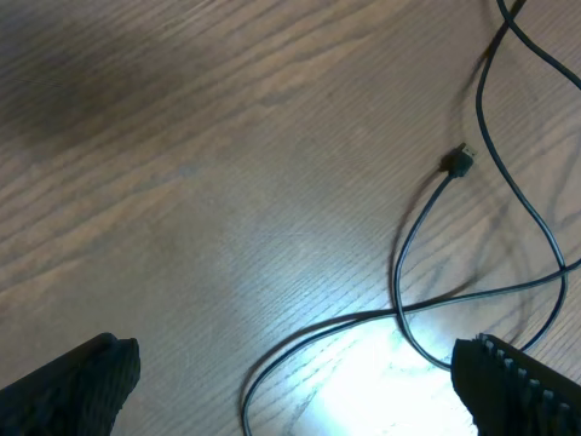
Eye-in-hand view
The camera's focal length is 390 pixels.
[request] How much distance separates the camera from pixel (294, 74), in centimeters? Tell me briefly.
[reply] Seen from the camera, pixel (294, 74) lies at a depth of 30.0 cm.
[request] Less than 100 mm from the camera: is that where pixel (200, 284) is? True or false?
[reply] false
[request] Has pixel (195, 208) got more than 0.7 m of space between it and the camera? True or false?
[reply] false
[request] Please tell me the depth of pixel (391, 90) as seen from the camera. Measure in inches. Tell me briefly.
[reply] Pixel (391, 90) is at a depth of 12.4 in.
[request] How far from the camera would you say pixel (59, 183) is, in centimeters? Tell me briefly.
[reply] The estimated depth of pixel (59, 183) from the camera is 27.0 cm.
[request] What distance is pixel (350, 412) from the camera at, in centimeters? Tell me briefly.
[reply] Pixel (350, 412) has a depth from the camera of 30.8 cm.
